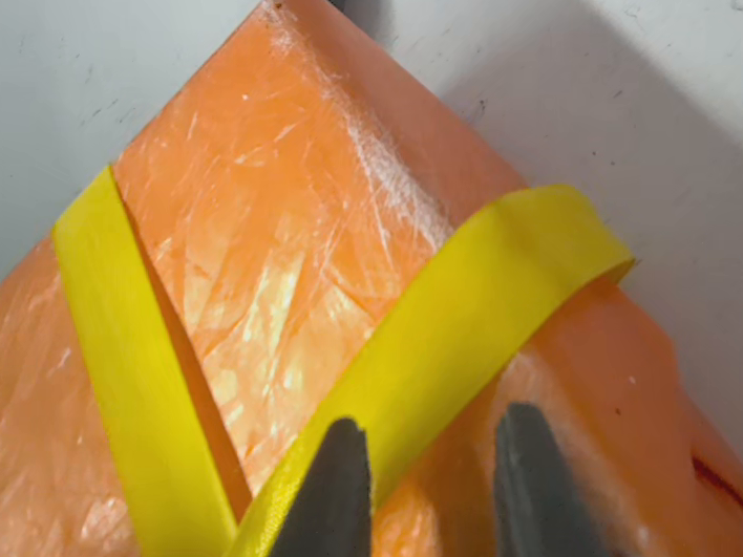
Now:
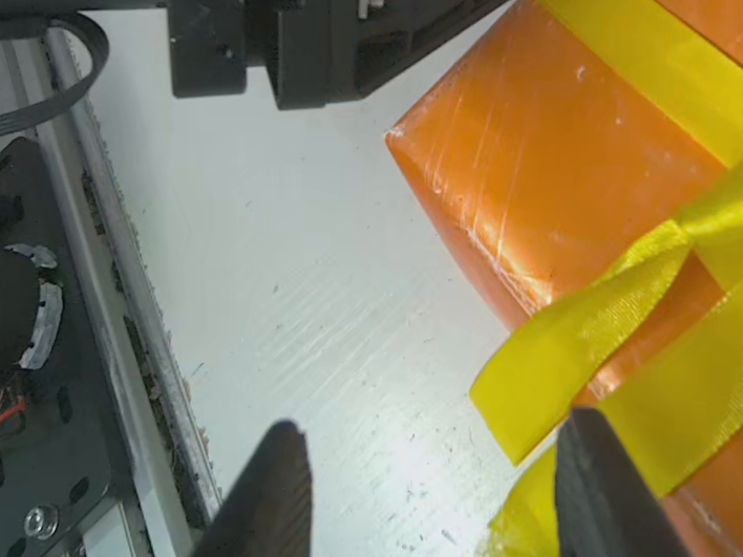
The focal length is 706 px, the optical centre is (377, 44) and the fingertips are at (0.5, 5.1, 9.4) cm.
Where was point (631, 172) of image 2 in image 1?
[67, 523]
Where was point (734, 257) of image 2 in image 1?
out of view
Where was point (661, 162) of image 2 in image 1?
[96, 516]
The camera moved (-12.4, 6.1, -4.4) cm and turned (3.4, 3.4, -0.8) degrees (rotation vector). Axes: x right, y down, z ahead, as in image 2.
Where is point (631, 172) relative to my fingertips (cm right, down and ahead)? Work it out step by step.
In image 1: (67, 523)
Lens distortion: small
With the camera's turn undone = (67, 523) rotated by (-3.4, -3.4, 0.8) degrees = (-7, 597)
Shift in x = -7 - 631 = -638 px
Pixels from centre = -7 - 377 = -384 px
Depth = (focal length * move right - pixels from centre * move ahead) / shift = (706 * (-12.4) - (-384) * (-4.4)) / (-638) = (-8754.4 - 1689.6) / (-638) = -10444 / (-638) = 16.4 cm
Right of the camera ~ 5.8 cm
Down from the camera ~ 2.7 cm
Offset = (right, down, depth) - fingertips = (5.8, 2.7, 16.4) - (0.5, 5.1, 9.4) = (5.3, -2.4, 7.0) cm
Between the fingers? no
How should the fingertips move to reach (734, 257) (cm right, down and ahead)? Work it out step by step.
In image 1: out of view, so can't triangulate
Depth ~ 14.9 cm
Right of the camera ~ 7.5 cm
Down from the camera ~ 4.2 cm
Offset = (right, down, depth) - fingertips = (7.5, 4.2, 14.9) - (0.5, 5.1, 9.4) = (7.0, -0.9, 5.5) cm
Between the fingers? no
